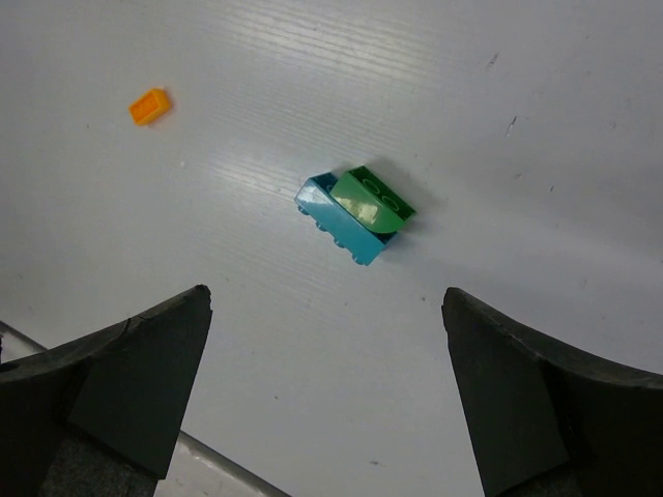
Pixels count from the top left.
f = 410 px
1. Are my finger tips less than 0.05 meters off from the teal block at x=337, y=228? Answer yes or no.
no
